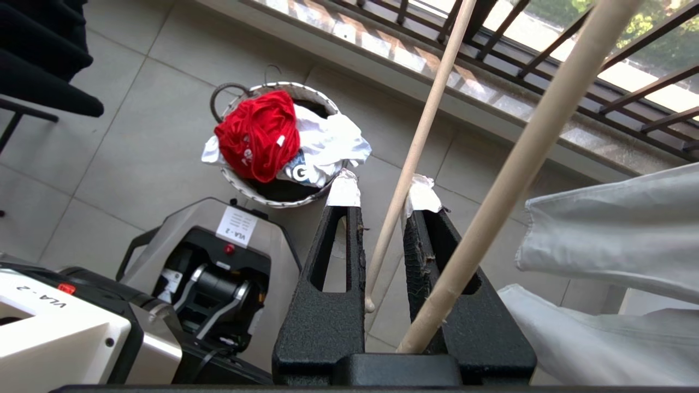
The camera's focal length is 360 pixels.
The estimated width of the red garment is 22.0 cm.
